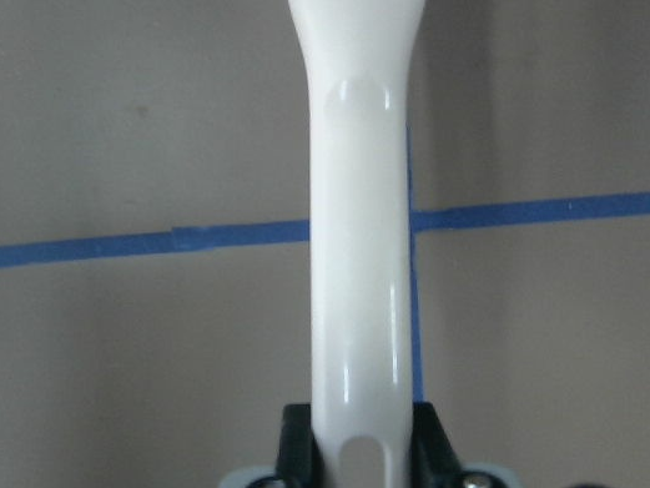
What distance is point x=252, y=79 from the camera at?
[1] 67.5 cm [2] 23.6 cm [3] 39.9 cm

2

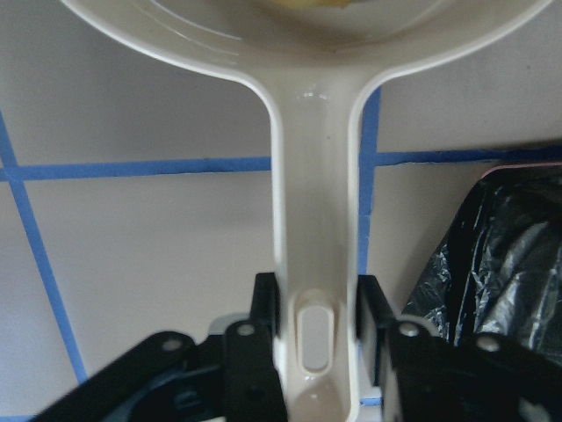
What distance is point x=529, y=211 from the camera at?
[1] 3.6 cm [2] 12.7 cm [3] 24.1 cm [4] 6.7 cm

3

